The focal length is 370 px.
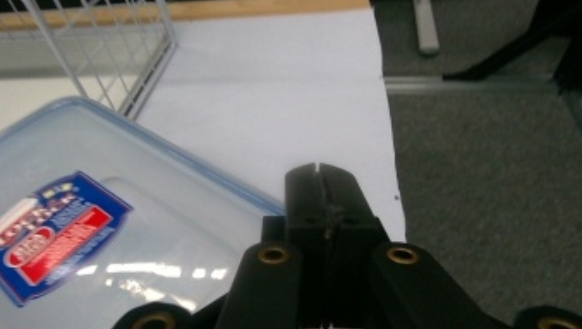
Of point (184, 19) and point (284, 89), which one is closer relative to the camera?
point (284, 89)

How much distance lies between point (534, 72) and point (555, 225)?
637 mm

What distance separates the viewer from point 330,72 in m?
0.326

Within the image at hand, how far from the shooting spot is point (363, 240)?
7.9 cm

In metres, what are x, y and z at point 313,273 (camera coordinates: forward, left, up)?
(0.080, -0.005, -0.024)

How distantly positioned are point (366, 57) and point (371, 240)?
0.285 metres

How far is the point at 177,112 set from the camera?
30.6cm

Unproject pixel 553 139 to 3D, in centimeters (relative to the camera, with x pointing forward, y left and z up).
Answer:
(108.6, -74.9, 7.0)

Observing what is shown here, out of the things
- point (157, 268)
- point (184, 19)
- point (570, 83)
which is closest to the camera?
point (157, 268)

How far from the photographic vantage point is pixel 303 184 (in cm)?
10.1

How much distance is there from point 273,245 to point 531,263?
96.0 cm

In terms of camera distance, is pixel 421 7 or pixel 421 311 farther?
pixel 421 7

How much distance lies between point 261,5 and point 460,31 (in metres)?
1.347

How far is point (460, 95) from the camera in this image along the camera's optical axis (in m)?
1.258

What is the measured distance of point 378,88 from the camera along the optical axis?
12.06 inches

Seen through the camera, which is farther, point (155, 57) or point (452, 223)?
point (452, 223)

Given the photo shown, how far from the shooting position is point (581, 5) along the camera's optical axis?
1.031m

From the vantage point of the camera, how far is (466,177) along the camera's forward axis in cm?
102.0

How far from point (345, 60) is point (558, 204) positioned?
883 mm

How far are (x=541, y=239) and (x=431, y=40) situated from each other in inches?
33.65

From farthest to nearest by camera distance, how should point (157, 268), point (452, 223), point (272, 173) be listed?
1. point (452, 223)
2. point (272, 173)
3. point (157, 268)

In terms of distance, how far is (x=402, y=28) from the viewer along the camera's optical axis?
62.37 inches

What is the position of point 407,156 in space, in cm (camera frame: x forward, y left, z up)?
(109.1, -33.6, 2.2)
